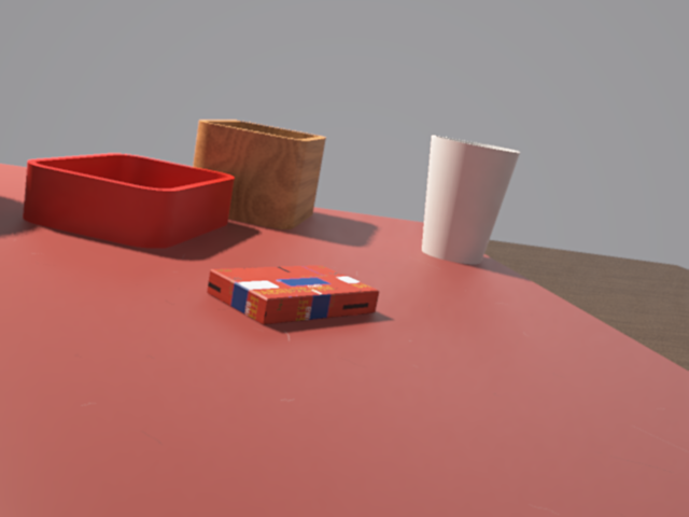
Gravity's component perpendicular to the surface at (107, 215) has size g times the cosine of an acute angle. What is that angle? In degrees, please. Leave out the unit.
90
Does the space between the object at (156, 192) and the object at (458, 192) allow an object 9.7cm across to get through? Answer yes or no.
Yes.
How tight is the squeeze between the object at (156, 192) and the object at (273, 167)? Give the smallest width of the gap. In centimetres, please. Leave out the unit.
0.6
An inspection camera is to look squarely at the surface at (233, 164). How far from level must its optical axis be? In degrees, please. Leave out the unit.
0
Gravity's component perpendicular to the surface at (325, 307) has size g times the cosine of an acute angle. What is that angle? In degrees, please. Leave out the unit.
90
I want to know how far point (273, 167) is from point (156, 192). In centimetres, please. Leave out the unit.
16.8
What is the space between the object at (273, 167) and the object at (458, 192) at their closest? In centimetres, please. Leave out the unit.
11.1
